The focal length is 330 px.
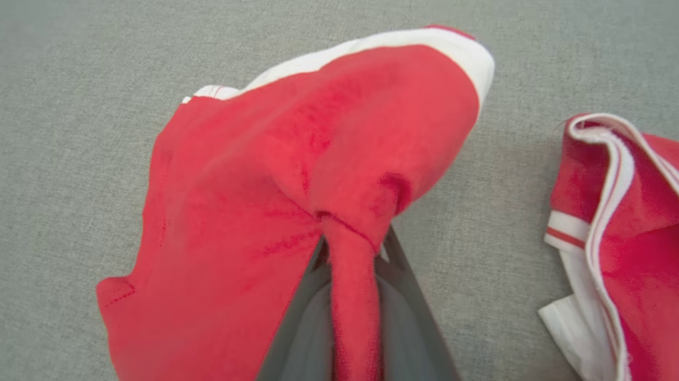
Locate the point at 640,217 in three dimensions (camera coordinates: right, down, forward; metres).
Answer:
(0.132, 0.012, 0.137)

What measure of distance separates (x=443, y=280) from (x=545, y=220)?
0.062 m

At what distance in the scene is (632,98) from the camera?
7.13 inches

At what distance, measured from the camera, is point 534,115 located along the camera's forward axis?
18.5 centimetres

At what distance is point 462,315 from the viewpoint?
0.154m

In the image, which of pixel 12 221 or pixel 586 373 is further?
pixel 12 221

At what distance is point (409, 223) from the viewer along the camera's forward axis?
0.171 m

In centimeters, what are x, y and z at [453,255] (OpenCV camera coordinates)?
(5.7, 3.3, 16.3)

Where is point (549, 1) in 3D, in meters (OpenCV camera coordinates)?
(0.144, -0.130, 0.219)

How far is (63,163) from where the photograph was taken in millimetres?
215

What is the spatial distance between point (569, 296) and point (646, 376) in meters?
0.039

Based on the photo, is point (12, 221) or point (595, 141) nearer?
point (595, 141)

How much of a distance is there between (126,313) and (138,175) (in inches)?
3.27

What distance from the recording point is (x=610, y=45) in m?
0.199

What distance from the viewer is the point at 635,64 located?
0.191 meters

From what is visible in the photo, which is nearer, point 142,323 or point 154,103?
point 142,323

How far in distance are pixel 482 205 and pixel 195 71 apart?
0.205 metres

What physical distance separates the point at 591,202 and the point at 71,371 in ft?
0.894

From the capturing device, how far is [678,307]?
0.401ft

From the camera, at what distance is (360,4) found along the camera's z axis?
23.4 cm

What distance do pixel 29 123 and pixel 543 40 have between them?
0.362 metres
